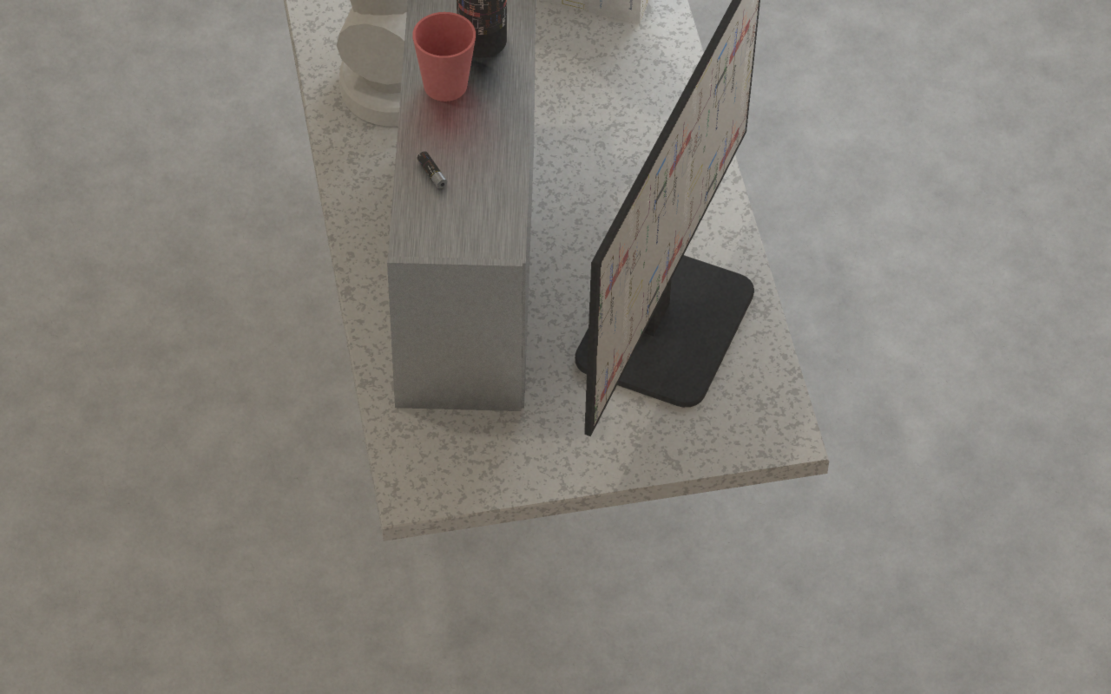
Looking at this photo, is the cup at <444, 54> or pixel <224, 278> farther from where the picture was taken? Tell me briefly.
Farther: pixel <224, 278>
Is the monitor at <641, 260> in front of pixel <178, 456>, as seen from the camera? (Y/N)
Y
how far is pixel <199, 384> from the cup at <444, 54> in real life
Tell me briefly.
About 3.4 feet apart.
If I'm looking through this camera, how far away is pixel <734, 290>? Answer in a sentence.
It's 11.4 feet away.
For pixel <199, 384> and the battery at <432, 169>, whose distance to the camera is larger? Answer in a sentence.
My answer is pixel <199, 384>.
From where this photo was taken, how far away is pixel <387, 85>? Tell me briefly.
Estimated at 11.9 feet.
